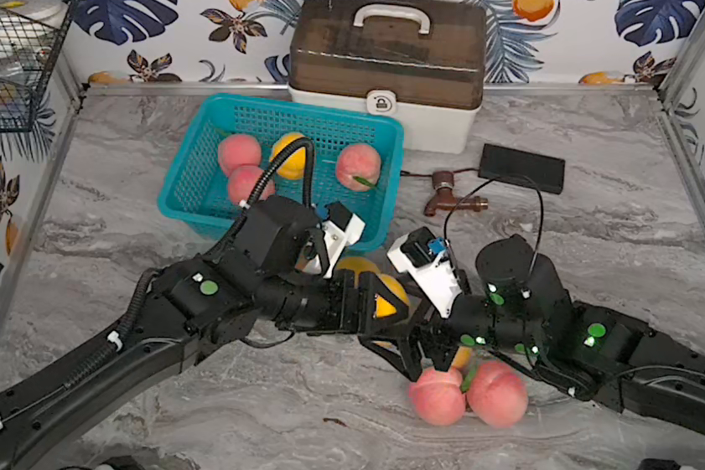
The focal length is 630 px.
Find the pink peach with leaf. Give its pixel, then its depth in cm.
(241, 149), 105.6 cm
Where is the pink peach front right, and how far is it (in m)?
(496, 395), 0.800 m
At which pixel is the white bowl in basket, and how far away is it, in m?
(19, 28), 0.816 m
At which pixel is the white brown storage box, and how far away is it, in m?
(419, 57), 1.095 m
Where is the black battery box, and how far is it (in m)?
(513, 166), 1.100 m
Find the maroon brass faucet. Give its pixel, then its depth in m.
(444, 182), 1.069 m
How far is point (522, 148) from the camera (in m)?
1.14
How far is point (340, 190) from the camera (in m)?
1.08
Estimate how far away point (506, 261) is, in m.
0.59
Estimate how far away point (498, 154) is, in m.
1.12
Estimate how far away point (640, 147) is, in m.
1.15
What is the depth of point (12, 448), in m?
0.43
